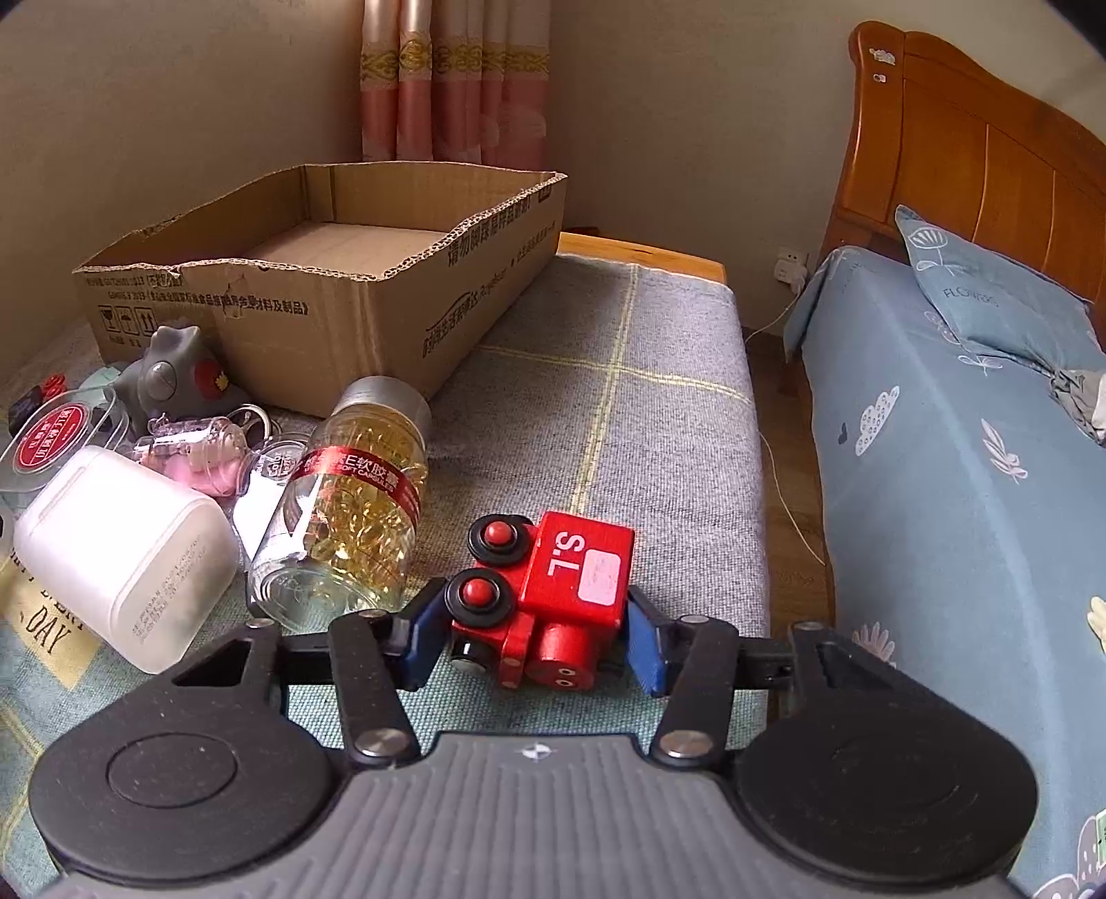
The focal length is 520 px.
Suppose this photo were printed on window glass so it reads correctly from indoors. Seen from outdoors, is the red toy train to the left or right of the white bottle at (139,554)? left
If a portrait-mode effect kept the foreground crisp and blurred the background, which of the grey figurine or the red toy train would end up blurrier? the grey figurine
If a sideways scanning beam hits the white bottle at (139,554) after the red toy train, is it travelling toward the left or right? left
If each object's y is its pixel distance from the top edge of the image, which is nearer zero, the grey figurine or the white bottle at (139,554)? the grey figurine
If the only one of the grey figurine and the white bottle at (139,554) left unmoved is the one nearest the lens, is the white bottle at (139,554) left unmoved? yes
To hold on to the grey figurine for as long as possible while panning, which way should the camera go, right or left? left
